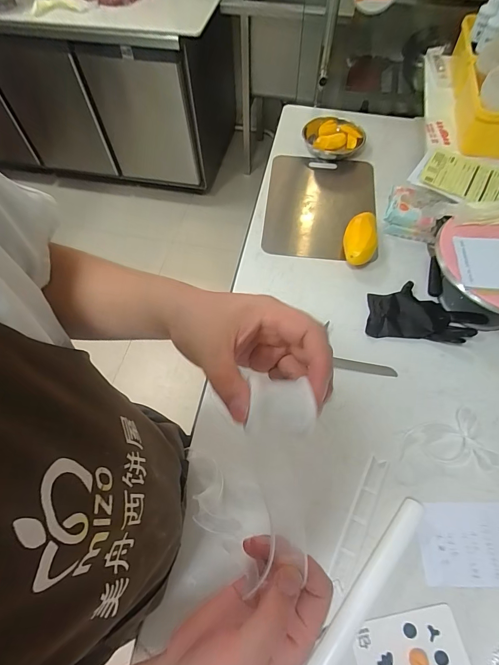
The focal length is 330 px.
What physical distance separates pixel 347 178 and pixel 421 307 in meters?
0.493

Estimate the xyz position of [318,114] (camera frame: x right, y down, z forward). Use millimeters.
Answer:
(234, -705, 1230)

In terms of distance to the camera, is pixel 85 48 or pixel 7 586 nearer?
pixel 7 586

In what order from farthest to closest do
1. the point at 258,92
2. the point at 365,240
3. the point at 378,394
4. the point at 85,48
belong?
the point at 258,92 > the point at 85,48 > the point at 365,240 > the point at 378,394

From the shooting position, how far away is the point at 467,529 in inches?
20.43

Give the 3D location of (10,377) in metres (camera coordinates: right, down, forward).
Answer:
(-0.156, 0.033, 0.217)

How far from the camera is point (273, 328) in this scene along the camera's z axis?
22.7 cm

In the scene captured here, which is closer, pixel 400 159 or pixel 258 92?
pixel 400 159

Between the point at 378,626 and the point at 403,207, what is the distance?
34.25 inches

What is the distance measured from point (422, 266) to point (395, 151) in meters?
0.442

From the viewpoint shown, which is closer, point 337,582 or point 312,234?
point 337,582

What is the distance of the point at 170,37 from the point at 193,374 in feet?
5.324

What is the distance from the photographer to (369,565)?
49.1 cm

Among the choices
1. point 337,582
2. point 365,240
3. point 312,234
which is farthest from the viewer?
point 312,234

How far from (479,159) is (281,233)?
465 mm

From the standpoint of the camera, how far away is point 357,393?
662 mm

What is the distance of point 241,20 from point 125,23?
0.665 meters

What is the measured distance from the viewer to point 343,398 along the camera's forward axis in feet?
2.154

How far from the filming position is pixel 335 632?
17.21 inches

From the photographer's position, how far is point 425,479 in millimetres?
565

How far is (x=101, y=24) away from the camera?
6.190ft

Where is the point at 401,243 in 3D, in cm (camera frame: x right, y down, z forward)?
(39.9, -21.6, 89.5)

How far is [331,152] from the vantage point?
1.073 m
